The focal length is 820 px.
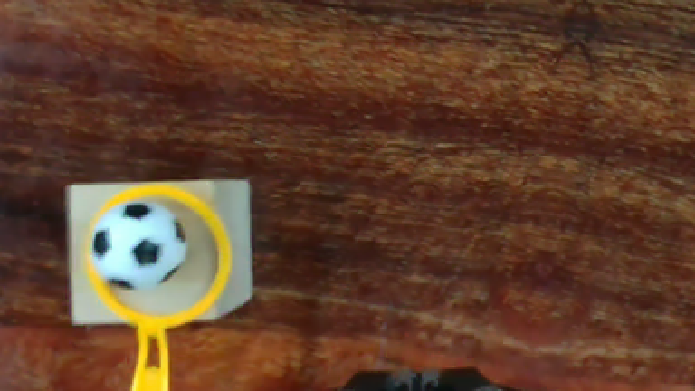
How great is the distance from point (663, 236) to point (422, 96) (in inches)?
5.28

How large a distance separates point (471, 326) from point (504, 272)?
0.101 feet

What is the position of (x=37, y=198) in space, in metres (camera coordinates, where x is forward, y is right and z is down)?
(0.419, -0.151, 0.001)

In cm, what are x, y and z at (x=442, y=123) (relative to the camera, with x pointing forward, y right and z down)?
(39.3, 4.6, -3.5)

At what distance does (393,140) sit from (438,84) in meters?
0.035

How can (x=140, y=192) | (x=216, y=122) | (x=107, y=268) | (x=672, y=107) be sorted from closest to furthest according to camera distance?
(x=107, y=268) < (x=140, y=192) < (x=672, y=107) < (x=216, y=122)

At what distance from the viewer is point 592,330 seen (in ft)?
1.269

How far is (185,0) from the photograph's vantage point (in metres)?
0.407

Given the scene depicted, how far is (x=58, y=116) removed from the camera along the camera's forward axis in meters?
0.416

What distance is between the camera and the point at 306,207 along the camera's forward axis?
0.403m

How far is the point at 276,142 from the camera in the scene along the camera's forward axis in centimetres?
40.4

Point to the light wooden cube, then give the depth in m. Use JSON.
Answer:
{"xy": [232, 221], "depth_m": 0.378}

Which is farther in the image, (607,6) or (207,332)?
(207,332)

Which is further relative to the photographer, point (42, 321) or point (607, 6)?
point (42, 321)

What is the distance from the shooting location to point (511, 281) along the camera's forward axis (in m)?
0.391

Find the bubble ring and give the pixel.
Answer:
(154, 272)

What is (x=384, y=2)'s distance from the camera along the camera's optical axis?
395 mm

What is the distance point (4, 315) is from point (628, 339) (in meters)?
0.305

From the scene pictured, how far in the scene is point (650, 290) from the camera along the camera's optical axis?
15.08 inches
